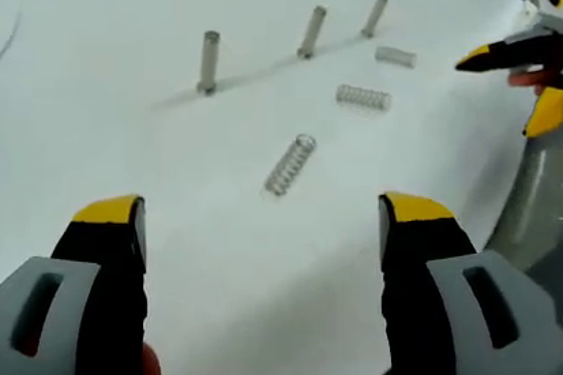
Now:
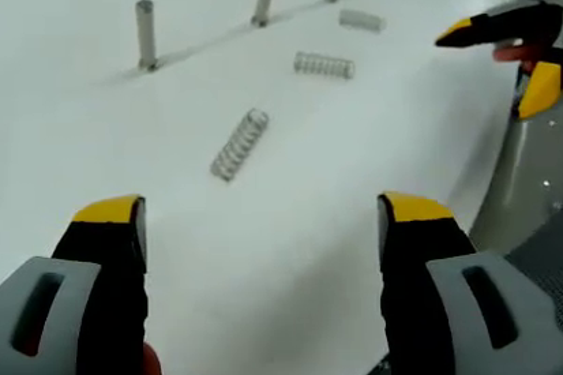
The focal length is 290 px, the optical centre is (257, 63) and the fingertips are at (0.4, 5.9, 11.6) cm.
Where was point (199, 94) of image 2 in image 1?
[253, 119]
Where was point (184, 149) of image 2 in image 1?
[240, 167]
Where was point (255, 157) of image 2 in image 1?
[303, 176]
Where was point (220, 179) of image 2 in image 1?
[272, 194]
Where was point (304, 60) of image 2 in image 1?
[345, 92]
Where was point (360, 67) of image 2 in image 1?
[395, 99]
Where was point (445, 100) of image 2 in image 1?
[467, 129]
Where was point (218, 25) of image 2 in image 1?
[268, 54]
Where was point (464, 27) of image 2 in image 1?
[482, 54]
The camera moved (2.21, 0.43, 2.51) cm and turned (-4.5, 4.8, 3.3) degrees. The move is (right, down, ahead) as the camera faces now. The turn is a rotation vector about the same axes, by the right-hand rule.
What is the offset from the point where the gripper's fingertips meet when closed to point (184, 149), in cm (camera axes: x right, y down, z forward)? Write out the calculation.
Same point in image 1: (240, 167)
Lens distortion: too large to triangulate
Depth ≈ 17.6 cm
Right of the camera ≈ -4.7 cm
Down from the camera ≈ 5.5 cm
From the fingertips = (right, down, depth) − fingertips = (-4.7, 5.5, 17.6) − (0.4, 5.9, 11.6) = (-5.1, -0.4, 6.0) cm
Would closing now pinch that exact spot? no
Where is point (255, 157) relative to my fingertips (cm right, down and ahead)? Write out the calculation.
Same point in image 1: (303, 176)
Lens distortion: too large to triangulate
Depth ≈ 18.2 cm
Right of the camera ≈ -0.1 cm
Down from the camera ≈ 6.1 cm
From the fingertips = (right, down, depth) − fingertips = (-0.1, 6.1, 18.2) − (0.4, 5.9, 11.6) = (-0.5, 0.2, 6.6) cm
Would closing now pinch that exact spot? no
